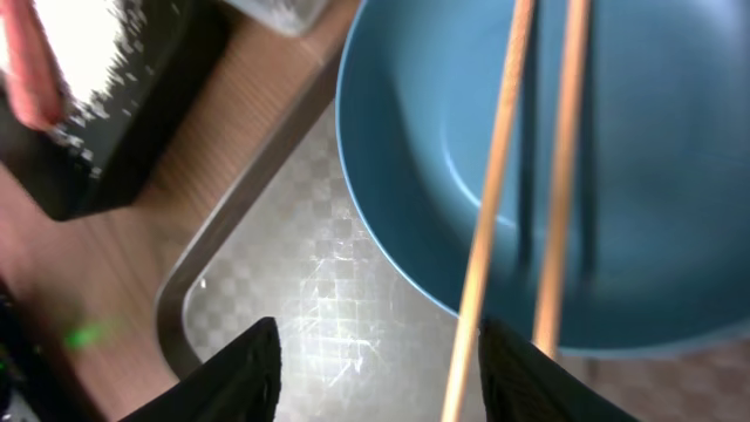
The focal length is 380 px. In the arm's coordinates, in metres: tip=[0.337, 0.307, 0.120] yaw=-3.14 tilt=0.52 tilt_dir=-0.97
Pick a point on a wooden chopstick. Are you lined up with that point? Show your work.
Wooden chopstick: at (475, 281)
Where the gripper would land: (425, 286)
Error right in the image: about 0.021 m
Error up in the image: about 0.004 m
Image right, in the arm's axes = (cos(yaw), sin(yaw)) = (cos(-3.14), sin(-3.14)) = (-1.000, -0.002)
Image up, in the arm's axes = (-sin(yaw), cos(yaw)) = (0.002, -1.000)
Move = error right * image right + error up * image up = 0.021 * (-1.000, -0.002) + 0.004 * (0.002, -1.000) = (-0.021, -0.004) m
New position = tip + move = (0.337, 0.307) + (-0.021, -0.004) = (0.316, 0.303) m
Distance to move = sqrt((-0.021)^2 + (-0.004)^2) = 0.021 m
Lined up (within 0.02 m)? 0.021 >= 0.02, so no
